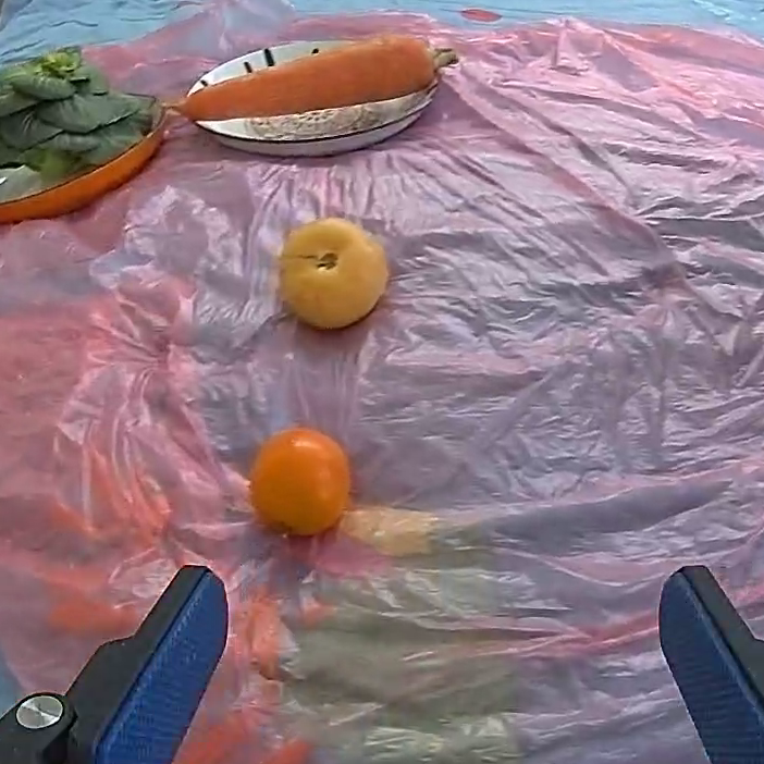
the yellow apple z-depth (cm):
30
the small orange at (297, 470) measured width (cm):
4
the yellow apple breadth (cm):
5
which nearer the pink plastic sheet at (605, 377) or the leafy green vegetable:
pink plastic sheet
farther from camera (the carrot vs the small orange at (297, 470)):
carrot
